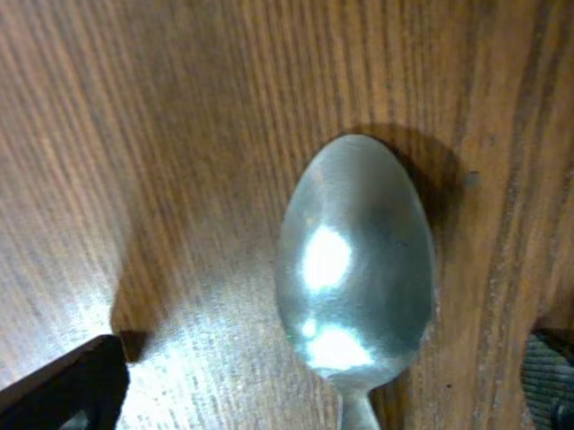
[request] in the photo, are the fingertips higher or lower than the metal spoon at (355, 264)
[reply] lower
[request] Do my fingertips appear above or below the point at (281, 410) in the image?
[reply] above
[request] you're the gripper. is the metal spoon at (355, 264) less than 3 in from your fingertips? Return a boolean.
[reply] true
